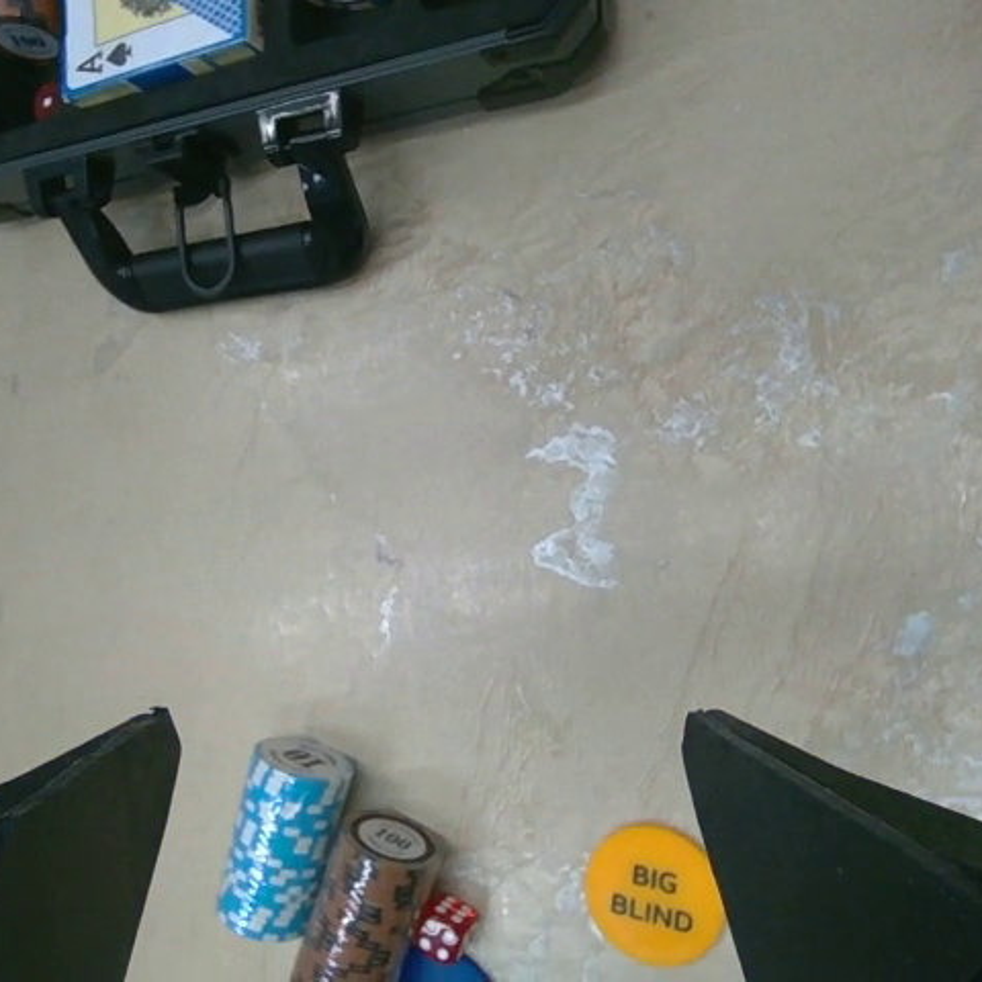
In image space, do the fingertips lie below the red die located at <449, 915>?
no
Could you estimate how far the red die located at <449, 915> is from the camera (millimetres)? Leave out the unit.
333
